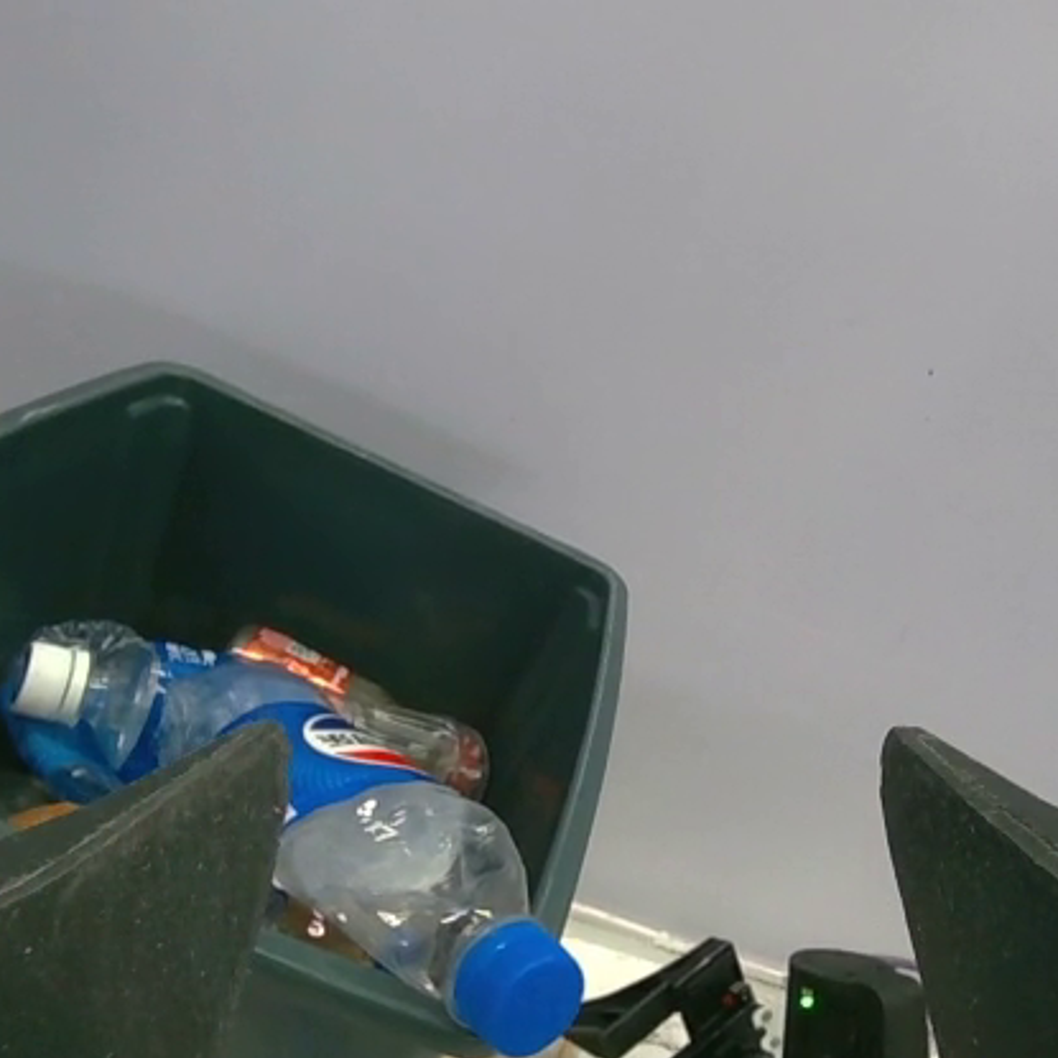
Question: Which of the blue label @ (x=340, y=763) and the white cap is the camera farther from?
A: the white cap B: the blue label
Answer: A

Question: What's the actual width across the white cap?
A: 41 mm B: 24 mm C: 72 mm D: 126 mm
Answer: B

Question: what is distance between the white cap @ (x=49, y=694) and the bin @ (x=151, y=498)
A: 100 mm B: 153 mm
Answer: B

Question: From the camera, how far is the bin?
A: 885 mm B: 520 mm
Answer: B

